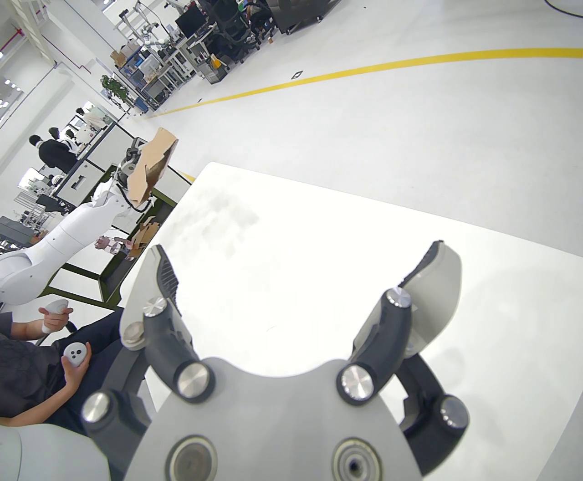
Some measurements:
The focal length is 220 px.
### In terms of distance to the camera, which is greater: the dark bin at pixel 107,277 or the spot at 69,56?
The spot at 69,56

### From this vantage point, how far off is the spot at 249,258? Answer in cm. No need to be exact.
50 cm

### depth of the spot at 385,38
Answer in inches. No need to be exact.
83 in

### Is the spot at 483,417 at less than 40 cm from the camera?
Yes

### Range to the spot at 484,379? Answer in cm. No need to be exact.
21 cm

